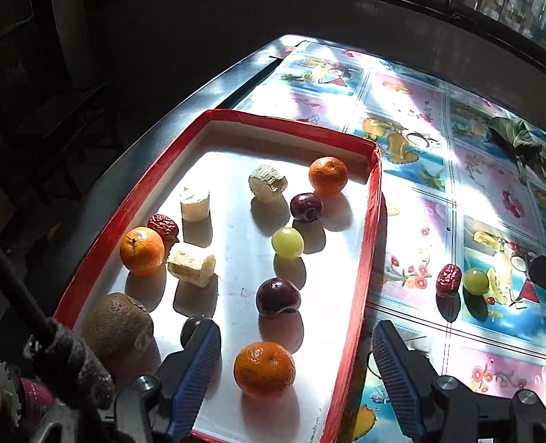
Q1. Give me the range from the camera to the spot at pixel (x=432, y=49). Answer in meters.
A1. 0.947

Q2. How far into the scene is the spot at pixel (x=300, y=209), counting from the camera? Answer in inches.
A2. 9.3

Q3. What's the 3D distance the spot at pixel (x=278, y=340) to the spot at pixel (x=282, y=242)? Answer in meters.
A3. 0.071

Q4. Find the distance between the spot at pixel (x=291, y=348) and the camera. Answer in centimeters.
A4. 18.5

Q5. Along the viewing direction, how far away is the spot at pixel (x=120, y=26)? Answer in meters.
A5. 1.220

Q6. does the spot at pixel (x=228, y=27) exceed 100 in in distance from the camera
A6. No

